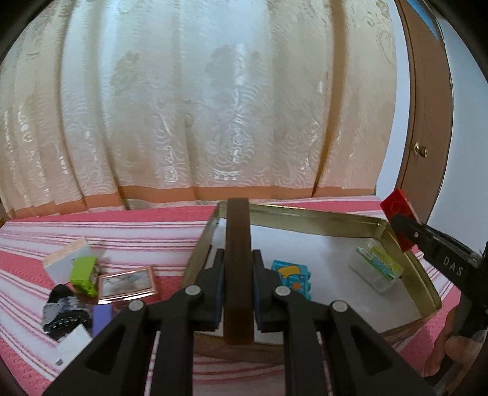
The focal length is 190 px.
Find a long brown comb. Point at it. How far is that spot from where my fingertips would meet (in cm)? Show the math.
Where the fingertips would meet: pixel (238, 256), depth ≈ 13.1 cm
Long brown comb: pixel (238, 253), depth ≈ 10.8 cm
Ahead = object depth - fingertip depth = 10.8 - 13.1 = -2.3 cm
Right of the fingertips ≈ 0.0 cm
Down from the fingertips ≈ -0.8 cm
Distance = √(ahead² + right² + down²) = √((-2.3)² + 0.0² + (-0.8)²) = 2.4 cm
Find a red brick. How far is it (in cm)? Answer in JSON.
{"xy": [395, 205], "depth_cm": 14.7}
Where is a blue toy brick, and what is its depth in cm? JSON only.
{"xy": [293, 276], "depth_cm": 17.1}
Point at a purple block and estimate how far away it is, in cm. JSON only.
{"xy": [102, 314], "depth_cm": 10.8}
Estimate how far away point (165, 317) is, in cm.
6.1
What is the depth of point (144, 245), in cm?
24.9
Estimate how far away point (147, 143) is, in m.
0.282
